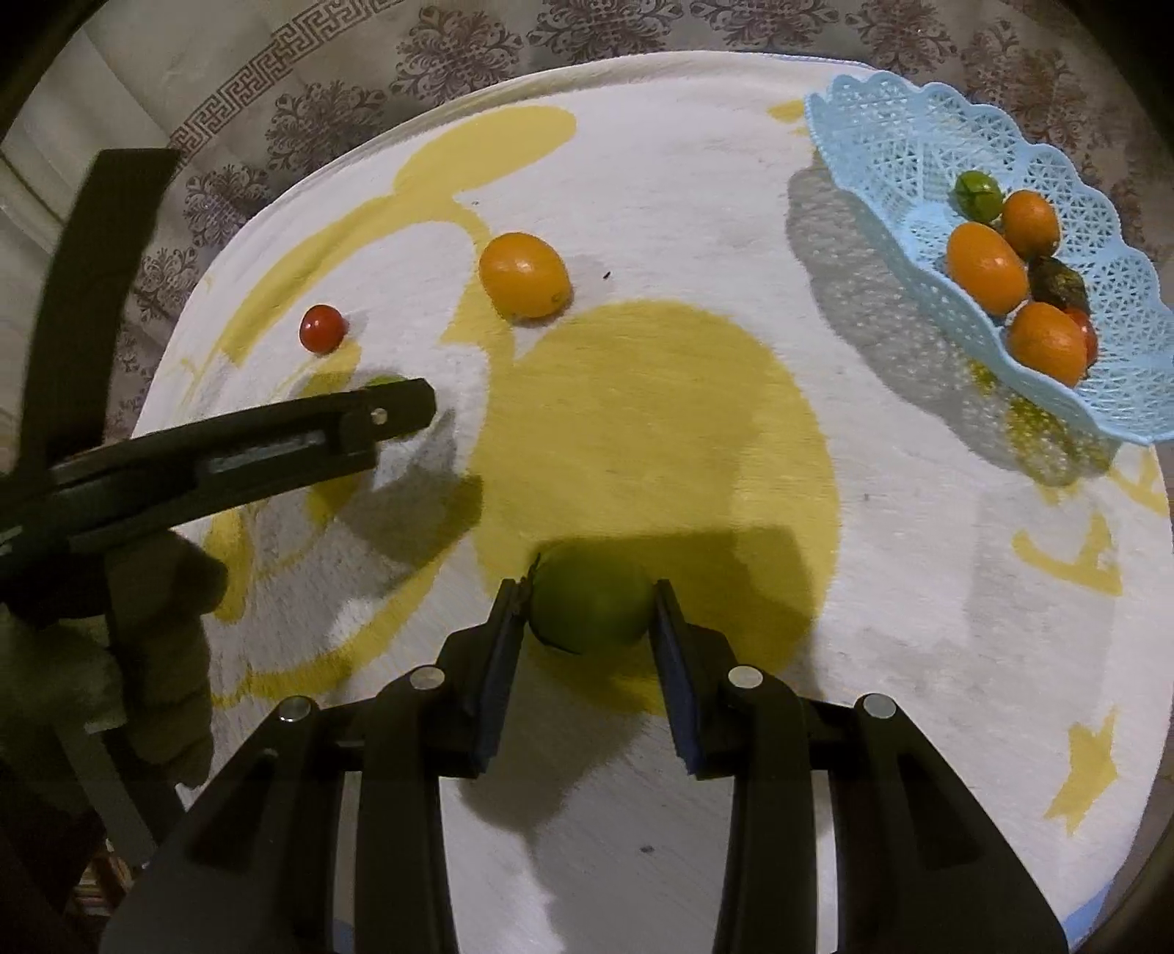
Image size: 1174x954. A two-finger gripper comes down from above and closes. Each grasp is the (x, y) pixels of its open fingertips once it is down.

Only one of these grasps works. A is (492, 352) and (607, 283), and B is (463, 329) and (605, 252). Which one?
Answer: B

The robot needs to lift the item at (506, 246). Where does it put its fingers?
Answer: [[478, 322], [586, 258]]

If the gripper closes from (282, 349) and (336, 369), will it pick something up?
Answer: No

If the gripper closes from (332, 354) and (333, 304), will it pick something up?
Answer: Yes

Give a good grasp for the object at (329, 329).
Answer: [[300, 366], [352, 301]]

